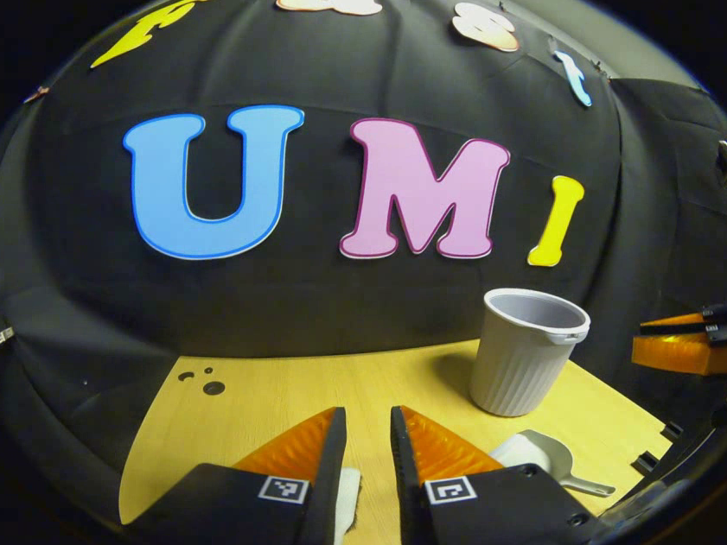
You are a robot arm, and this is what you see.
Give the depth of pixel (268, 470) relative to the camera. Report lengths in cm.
6.7 centimetres

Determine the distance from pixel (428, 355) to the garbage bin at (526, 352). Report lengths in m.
0.316 metres

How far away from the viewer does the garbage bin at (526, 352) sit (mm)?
376 millimetres

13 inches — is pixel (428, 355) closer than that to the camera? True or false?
false

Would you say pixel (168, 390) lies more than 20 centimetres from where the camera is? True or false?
true

